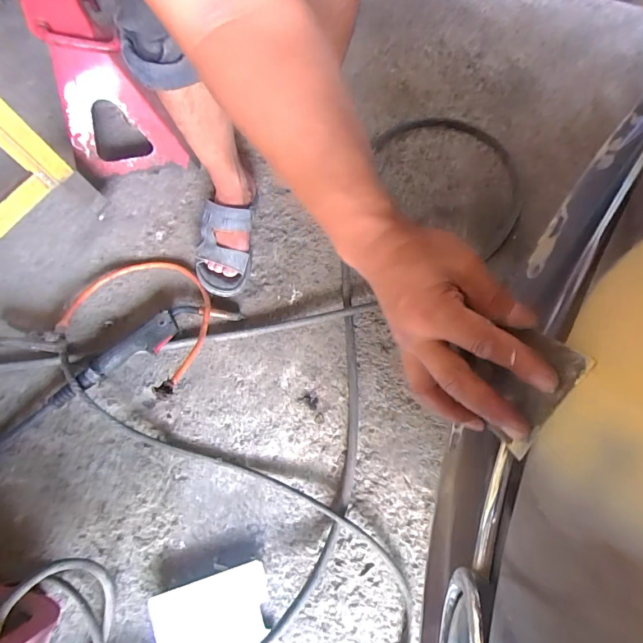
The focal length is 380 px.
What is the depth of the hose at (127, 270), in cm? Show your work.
Edges: (83, 288), (200, 351)
Real span: about 24.3 cm
Span in pixels = sqrt((200 - 83)^2 + (351 - 288)^2) = 133 px
Distance from the camera = focal length * real span / span in pixels = 380 * 24.3 / 133 = 69.4 cm
